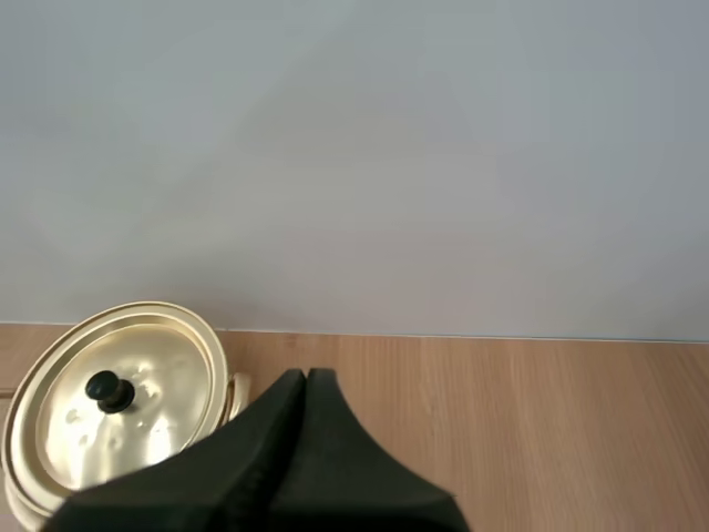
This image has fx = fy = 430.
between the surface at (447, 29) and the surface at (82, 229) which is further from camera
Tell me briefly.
Looks like the surface at (82, 229).
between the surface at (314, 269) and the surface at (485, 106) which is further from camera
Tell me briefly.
Looks like the surface at (314, 269).
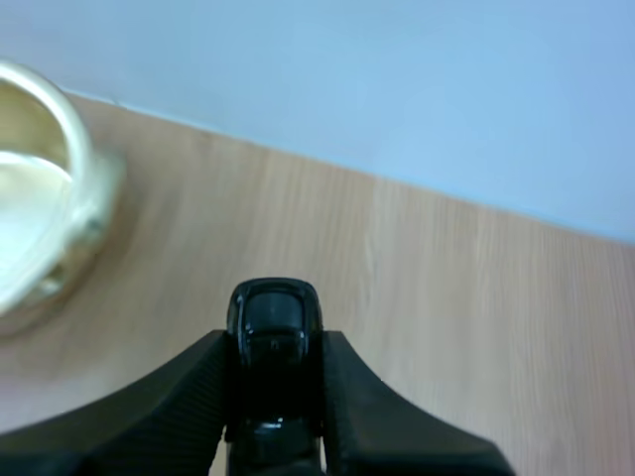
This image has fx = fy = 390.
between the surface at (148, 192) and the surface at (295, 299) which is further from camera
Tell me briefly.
Looks like the surface at (148, 192).
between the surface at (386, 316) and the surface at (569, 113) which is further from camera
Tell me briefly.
Looks like the surface at (386, 316).
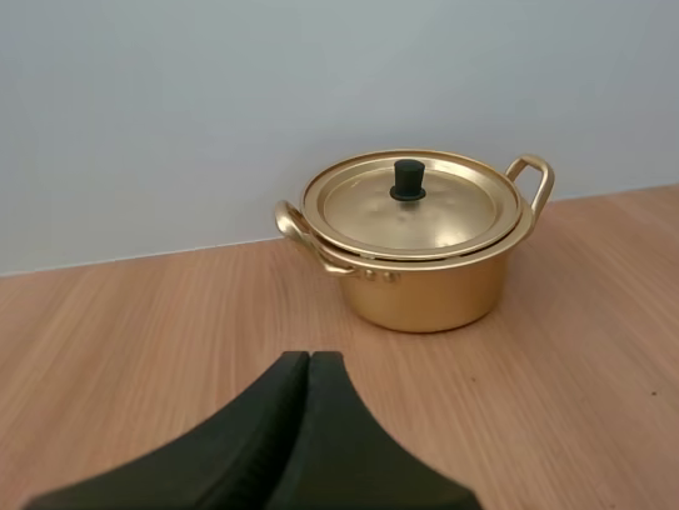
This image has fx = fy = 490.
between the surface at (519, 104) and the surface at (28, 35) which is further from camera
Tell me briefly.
Looks like the surface at (519, 104).
